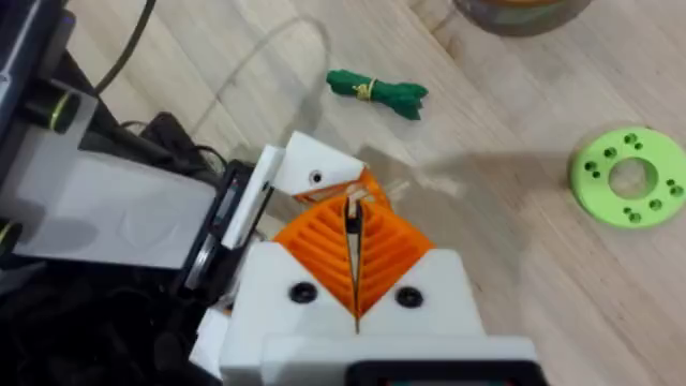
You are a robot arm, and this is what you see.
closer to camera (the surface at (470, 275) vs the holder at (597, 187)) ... holder at (597, 187)
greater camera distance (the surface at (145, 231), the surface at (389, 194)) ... surface at (389, 194)
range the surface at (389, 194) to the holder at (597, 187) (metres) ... 0.192
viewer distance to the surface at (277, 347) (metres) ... 0.095
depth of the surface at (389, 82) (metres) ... 0.412
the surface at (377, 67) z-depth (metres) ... 0.415
